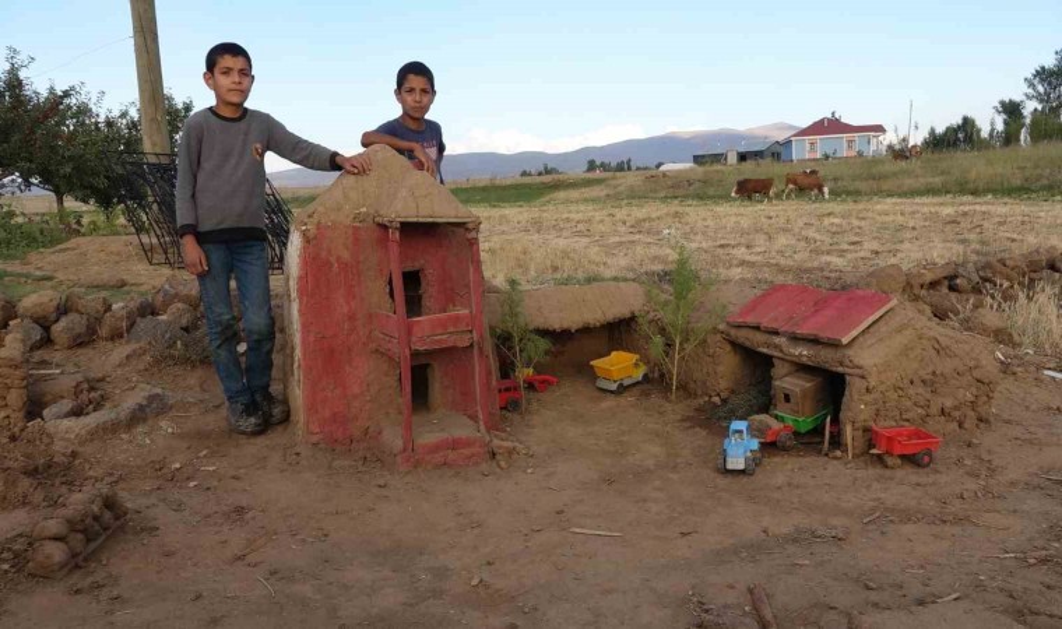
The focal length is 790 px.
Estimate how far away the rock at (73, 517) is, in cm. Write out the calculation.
Opposite edges: (55, 514), (91, 514)
True size ≈ 18.5 cm
Apparent size = 91 − 55 = 36 px
Distance from the camera = focal length × true size / apparent size = 790 × 18.5 / 36 = 406.0 cm
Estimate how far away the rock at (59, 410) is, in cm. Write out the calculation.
Opposite edges: (41, 414), (82, 405)
True size ≈ 30.2 cm
Apparent size = √((82 − 41)² + (414 − 405)²) = 42 px
Distance from the camera = focal length × true size / apparent size = 790 × 30.2 / 42 = 568.0 cm
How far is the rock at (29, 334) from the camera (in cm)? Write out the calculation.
Opposite edges: (10, 321), (43, 345)
True size ≈ 35.5 cm
Apparent size = √((43 − 10)² + (345 − 321)²) = 41 px
Distance from the camera = focal length × true size / apparent size = 790 × 35.5 / 41 = 684.0 cm
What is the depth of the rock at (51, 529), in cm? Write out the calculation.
Opposite edges: (32, 530), (70, 529)
True size ≈ 18.4 cm
Apparent size = √((70 − 32)² + (530 − 529)²) = 38 px
Distance from the camera = focal length × true size / apparent size = 790 × 18.4 / 38 = 382.5 cm
